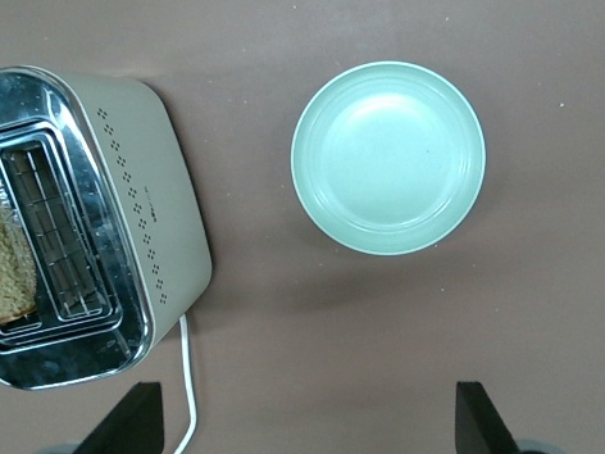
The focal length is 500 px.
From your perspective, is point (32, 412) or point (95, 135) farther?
point (32, 412)

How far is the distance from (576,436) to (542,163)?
1.086 ft

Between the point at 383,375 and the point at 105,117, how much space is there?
40.4cm

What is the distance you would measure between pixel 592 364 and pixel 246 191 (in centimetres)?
44.0

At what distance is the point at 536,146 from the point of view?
0.502 metres

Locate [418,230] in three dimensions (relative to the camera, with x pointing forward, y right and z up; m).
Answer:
(0.524, 0.124, -0.003)

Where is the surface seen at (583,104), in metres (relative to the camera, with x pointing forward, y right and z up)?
(0.486, 0.292, 0.127)

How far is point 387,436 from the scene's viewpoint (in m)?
0.602

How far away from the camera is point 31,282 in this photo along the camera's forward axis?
0.407m

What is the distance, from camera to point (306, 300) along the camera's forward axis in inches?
22.57

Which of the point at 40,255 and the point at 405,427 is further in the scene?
the point at 405,427

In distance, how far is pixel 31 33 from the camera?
541mm

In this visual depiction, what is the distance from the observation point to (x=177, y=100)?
1.766 feet

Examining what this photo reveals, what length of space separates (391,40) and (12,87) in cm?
33.8

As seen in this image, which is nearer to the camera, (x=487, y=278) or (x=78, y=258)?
(x=78, y=258)

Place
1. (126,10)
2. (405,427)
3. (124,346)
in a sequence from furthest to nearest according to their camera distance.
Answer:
(405,427) → (126,10) → (124,346)

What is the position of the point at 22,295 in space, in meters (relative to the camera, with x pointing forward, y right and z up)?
(0.412, -0.221, -0.054)

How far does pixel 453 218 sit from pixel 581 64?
0.670 feet

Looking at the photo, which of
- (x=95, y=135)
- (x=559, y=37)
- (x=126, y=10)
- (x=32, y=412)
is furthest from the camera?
(x=32, y=412)

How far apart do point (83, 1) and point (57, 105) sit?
0.732ft

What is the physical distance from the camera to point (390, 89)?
496 mm

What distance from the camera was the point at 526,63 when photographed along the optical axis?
0.484 m

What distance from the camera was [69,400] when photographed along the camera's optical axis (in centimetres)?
64.2
